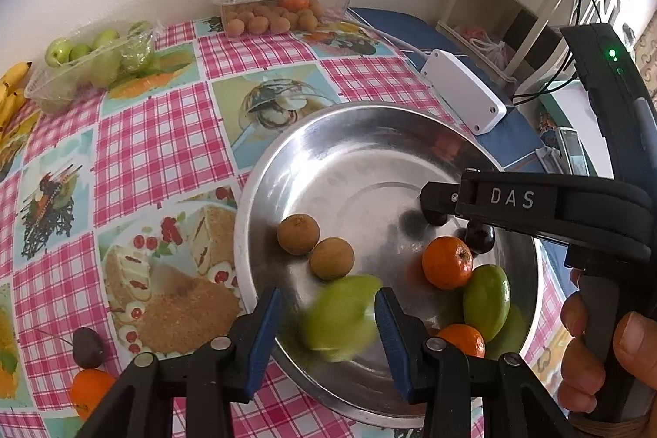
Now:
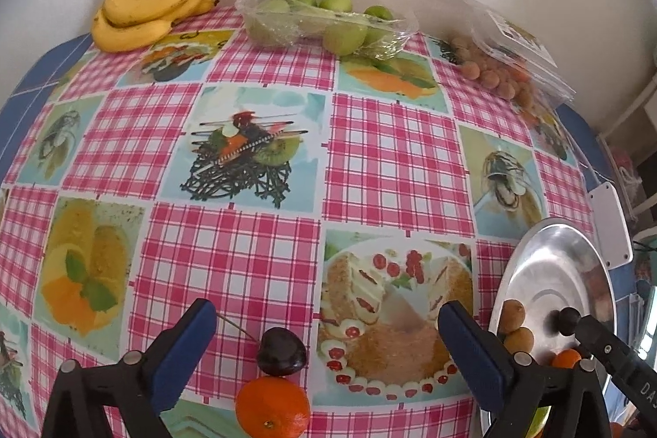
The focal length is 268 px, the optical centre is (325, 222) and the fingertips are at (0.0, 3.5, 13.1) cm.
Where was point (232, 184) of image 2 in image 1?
[44, 234]
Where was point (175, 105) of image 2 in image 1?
[9, 196]
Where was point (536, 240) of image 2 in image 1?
[312, 140]
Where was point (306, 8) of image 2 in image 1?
[66, 65]
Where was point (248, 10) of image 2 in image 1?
[29, 94]
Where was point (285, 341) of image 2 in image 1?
[82, 336]
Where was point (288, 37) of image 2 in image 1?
[62, 96]
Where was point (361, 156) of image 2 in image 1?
[118, 161]
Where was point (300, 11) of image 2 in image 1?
[62, 70]
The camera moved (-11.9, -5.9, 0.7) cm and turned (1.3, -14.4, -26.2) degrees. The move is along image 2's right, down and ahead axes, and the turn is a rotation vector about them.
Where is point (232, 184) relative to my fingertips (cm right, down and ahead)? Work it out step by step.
Match in image 1: (44, 234)
Lens distortion: too large to triangulate
Estimated depth ~ 18.3 cm
Right of the camera ~ -6.6 cm
Down from the camera ~ -2.7 cm
Offset = (right, down, depth) - fingertips = (-6.6, -2.7, 18.3) - (0.0, 3.5, 13.1) = (-6.6, -6.2, 5.2) cm
If I closed now, would that point be between the fingertips? no
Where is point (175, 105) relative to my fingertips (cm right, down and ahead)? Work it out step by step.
Match in image 1: (9, 196)
Lens distortion: too large to triangulate
Estimated depth ~ 20.2 cm
Right of the camera ~ -13.9 cm
Down from the camera ~ -10.8 cm
Offset = (right, down, depth) - fingertips = (-13.9, -10.8, 20.2) - (0.0, 3.5, 13.1) = (-13.9, -14.3, 7.1) cm
If I closed now, would that point be between the fingertips? no
